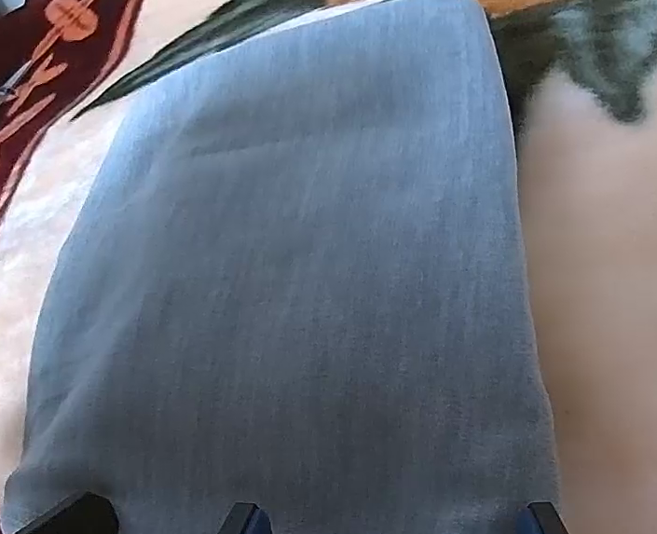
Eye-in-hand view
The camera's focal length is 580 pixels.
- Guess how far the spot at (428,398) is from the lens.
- 12.8 centimetres
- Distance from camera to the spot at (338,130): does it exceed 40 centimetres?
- No
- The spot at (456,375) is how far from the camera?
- 12.8 centimetres
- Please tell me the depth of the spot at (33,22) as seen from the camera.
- 66.3 centimetres
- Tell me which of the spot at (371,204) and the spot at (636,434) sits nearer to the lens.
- The spot at (636,434)
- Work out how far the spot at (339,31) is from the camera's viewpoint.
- 20.7 centimetres
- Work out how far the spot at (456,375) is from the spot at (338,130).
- 9.1 centimetres
